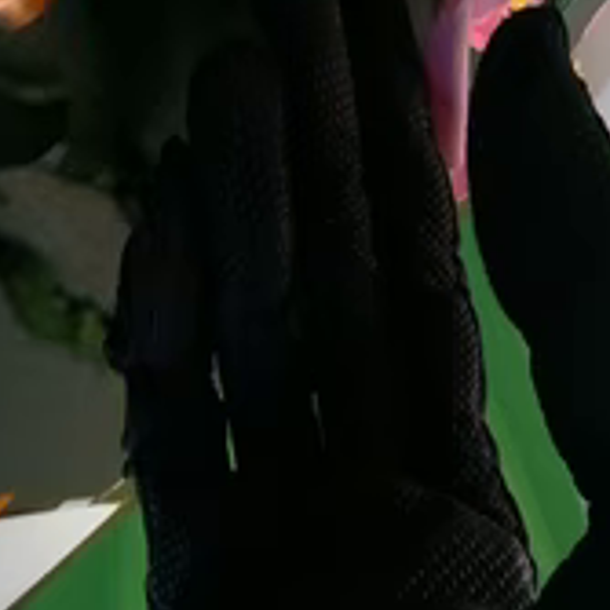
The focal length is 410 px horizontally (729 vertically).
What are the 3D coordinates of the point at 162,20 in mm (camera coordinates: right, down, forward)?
(-36, -41, 107)

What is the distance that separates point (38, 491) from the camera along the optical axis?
263 mm

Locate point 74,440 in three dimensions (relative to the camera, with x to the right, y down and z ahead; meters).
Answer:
(-0.131, 0.043, 0.249)

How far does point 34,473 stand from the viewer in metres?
0.242

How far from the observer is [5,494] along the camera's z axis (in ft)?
0.775

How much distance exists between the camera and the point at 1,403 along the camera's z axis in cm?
17.9

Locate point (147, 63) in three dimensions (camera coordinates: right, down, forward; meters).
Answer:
(-0.042, -0.036, 0.113)

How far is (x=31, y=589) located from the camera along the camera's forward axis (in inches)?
15.93

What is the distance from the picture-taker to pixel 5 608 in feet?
1.278

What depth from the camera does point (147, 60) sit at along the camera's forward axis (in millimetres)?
112

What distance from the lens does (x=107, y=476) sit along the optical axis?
1.086ft

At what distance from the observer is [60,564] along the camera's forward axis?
1.374 ft
